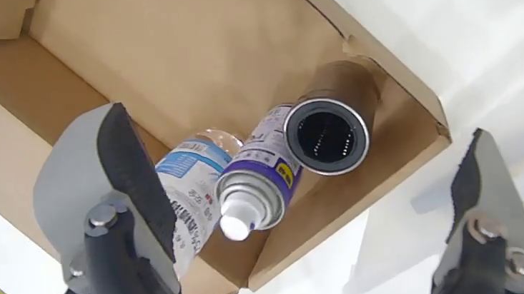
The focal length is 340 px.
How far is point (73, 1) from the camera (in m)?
0.274
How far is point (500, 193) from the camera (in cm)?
9.9
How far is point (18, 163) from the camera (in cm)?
31.1
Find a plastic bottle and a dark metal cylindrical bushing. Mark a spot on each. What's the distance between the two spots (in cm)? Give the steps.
Plastic bottle: pixel (190, 171), depth ~ 24.1 cm
Dark metal cylindrical bushing: pixel (329, 124), depth ~ 20.6 cm
Difference across the image ~ 10.2 cm
Depth difference = 24.1 - 20.6 = 3.5 cm
Total distance = sqrt(difference across the image**2 + depth difference**2) = sqrt(10.2**2 + 3.5**2) = 10.8 cm
